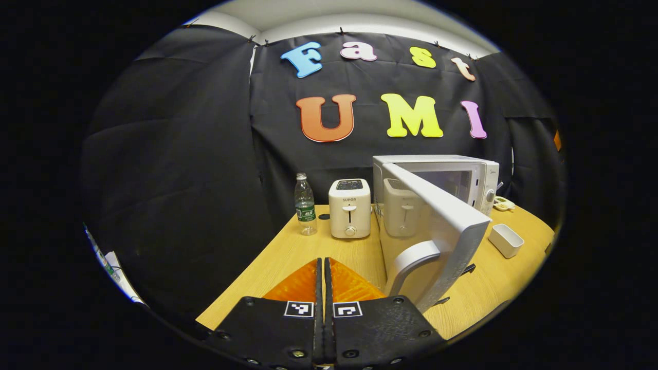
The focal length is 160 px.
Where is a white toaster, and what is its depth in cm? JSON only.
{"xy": [350, 208], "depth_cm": 41.7}
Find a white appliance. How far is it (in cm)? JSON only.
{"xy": [433, 225], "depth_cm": 11.5}
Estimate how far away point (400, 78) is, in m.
0.668
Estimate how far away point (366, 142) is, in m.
0.766
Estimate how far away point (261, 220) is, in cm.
79.3
